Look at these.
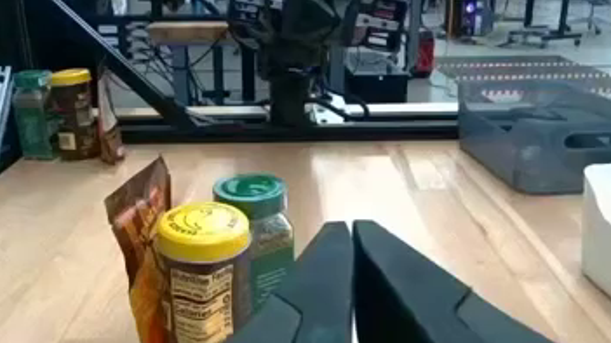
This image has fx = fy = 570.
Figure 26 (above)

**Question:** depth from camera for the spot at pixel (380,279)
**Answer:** approximately 8.1 centimeters

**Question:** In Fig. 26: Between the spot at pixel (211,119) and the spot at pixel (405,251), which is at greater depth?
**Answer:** the spot at pixel (211,119)

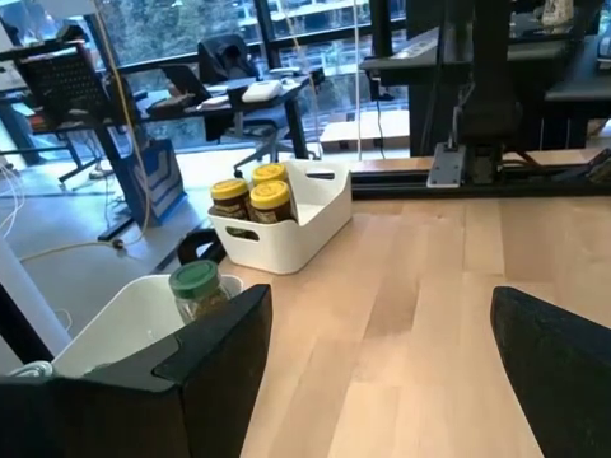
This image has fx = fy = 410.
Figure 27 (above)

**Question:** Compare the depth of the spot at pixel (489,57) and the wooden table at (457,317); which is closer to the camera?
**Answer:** the wooden table at (457,317)

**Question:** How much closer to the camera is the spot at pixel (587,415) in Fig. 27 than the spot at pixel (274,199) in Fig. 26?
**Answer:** 25.7 centimeters

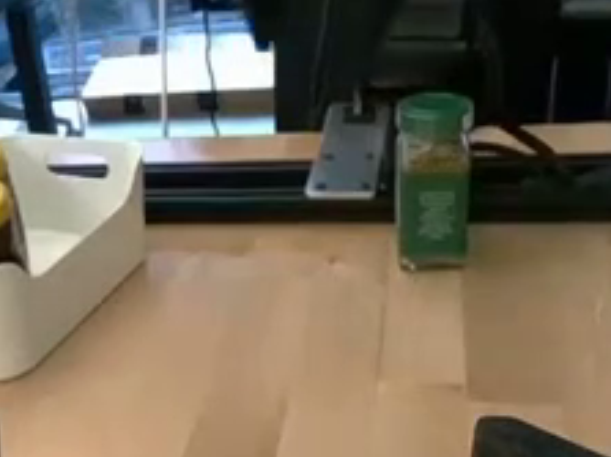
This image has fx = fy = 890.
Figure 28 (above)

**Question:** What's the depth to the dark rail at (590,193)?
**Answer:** approximately 64.8 centimeters

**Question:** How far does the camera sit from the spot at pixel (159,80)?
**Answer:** approximately 326.8 centimeters

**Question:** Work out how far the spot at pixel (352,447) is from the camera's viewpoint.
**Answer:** approximately 45.3 centimeters

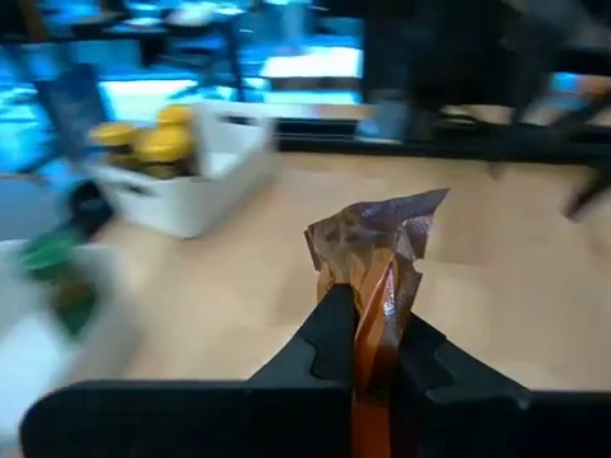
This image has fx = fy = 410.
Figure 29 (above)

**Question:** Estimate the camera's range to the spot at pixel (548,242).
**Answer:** approximately 40.4 centimeters

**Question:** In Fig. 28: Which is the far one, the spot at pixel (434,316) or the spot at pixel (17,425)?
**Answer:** the spot at pixel (434,316)

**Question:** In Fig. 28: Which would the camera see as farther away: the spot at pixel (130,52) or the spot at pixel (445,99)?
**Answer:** the spot at pixel (130,52)

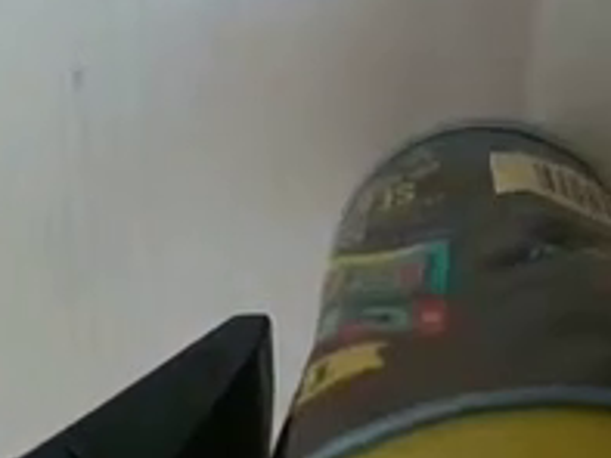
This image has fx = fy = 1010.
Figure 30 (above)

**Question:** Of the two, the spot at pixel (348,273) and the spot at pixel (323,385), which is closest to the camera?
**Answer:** the spot at pixel (323,385)

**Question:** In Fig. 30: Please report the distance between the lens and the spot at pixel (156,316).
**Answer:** approximately 17.2 centimeters

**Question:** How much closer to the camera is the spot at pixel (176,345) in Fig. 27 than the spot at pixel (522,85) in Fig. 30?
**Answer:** 8.1 centimeters

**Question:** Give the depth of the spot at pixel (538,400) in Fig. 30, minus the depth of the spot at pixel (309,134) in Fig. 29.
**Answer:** -53.4 centimeters

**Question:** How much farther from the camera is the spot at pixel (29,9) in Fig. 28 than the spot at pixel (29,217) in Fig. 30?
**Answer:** 199.9 centimeters

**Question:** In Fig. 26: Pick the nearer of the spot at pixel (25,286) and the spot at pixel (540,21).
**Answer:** the spot at pixel (25,286)

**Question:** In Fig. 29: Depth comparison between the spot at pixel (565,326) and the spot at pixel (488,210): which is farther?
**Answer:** the spot at pixel (488,210)

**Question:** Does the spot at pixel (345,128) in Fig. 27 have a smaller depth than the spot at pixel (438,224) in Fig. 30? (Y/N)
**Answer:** N

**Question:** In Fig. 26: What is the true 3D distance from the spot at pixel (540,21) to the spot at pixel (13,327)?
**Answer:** approximately 536.0 centimeters

